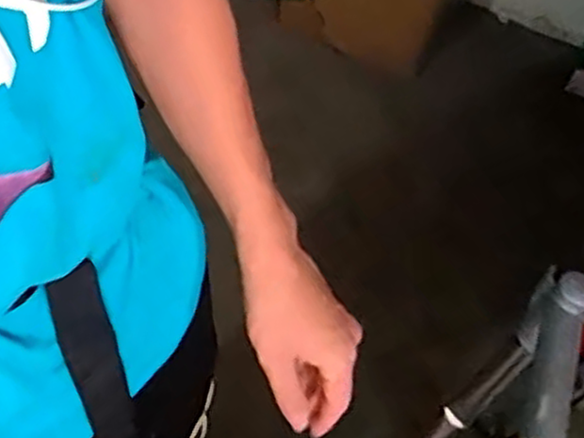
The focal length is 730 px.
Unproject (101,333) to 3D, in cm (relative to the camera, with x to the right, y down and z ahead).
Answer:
(-11.0, 6.5, 42.3)

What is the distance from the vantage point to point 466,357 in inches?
56.32

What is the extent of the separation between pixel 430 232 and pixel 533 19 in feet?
2.06

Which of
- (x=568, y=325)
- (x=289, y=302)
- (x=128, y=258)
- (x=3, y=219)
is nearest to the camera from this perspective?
(x=3, y=219)

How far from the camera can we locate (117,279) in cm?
42.8

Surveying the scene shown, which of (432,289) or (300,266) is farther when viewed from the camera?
(432,289)

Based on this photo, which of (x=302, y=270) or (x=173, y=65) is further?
(x=302, y=270)

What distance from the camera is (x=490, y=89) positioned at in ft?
5.68

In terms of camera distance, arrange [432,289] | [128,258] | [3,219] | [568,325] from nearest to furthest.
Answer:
[3,219] < [128,258] < [568,325] < [432,289]

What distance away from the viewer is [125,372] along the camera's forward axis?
1.557 feet

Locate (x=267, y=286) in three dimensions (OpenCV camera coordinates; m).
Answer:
(-0.017, 0.044, 0.496)

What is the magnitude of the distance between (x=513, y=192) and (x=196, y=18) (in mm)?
1249

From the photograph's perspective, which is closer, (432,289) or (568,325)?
(568,325)

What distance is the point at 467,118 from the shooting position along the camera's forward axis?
1690mm

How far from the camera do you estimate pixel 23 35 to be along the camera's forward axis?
249mm

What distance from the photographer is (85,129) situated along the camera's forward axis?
317mm

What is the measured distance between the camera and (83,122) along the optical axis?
314mm

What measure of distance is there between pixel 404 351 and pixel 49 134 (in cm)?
124.6

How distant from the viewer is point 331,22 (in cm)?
166.0

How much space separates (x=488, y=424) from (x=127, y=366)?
100.0 centimetres

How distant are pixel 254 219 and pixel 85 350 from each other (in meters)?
0.14

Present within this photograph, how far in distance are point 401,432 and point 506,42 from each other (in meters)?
0.99

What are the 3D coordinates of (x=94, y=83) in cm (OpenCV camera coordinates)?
(-8.5, -5.9, 30.7)
